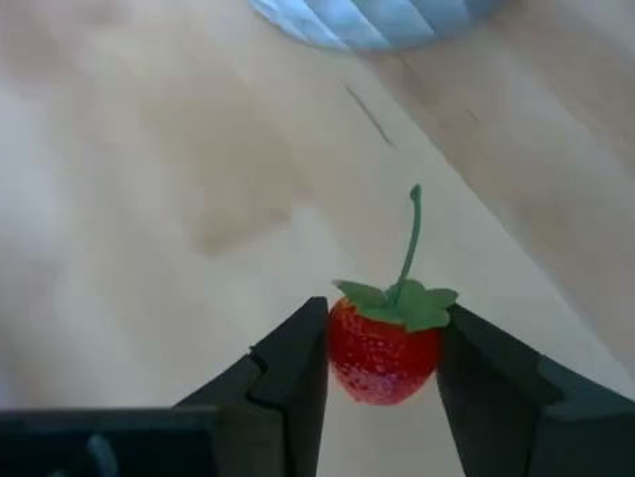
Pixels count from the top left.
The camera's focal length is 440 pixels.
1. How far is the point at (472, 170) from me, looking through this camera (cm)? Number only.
14.5
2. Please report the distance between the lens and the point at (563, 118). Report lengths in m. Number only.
0.145
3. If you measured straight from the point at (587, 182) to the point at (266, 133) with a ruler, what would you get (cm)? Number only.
11.1
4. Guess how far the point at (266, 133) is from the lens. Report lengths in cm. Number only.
16.6
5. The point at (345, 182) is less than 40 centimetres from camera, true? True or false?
True
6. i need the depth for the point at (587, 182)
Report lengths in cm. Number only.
13.6
